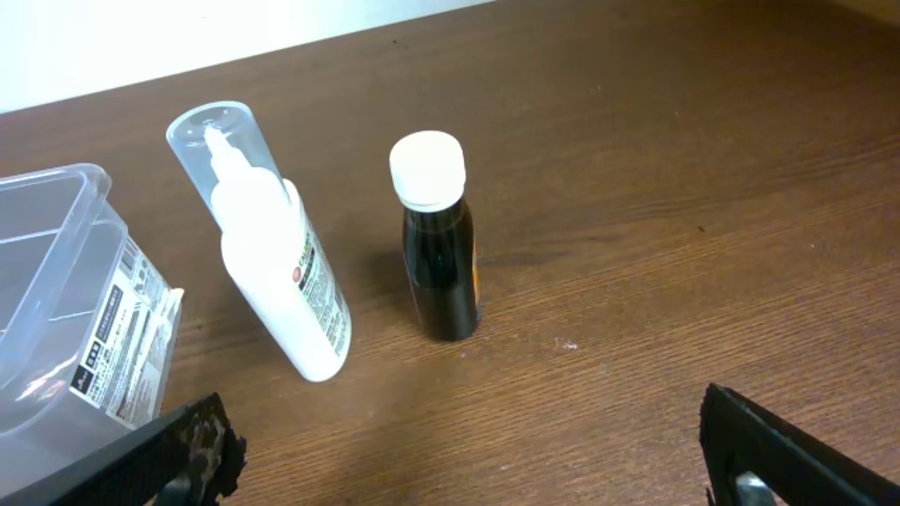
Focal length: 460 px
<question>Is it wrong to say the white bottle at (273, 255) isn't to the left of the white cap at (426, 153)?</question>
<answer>yes</answer>
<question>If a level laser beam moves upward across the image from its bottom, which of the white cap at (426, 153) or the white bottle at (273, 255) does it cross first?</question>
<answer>the white bottle</answer>
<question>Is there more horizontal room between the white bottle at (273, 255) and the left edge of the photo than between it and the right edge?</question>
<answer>no</answer>
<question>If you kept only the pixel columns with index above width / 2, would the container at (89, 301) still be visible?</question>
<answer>no</answer>
